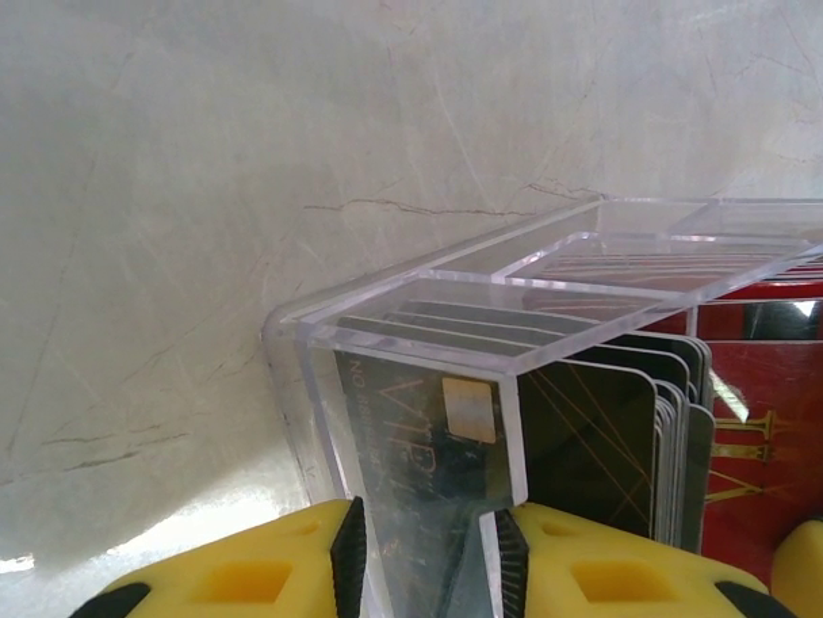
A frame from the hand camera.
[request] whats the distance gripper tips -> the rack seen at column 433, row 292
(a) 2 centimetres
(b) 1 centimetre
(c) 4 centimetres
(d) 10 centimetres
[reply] c
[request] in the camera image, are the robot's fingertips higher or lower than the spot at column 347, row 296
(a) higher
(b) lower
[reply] b
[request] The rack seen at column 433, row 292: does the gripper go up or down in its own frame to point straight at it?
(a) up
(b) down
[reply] a
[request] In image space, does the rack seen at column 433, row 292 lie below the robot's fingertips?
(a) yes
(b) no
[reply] b
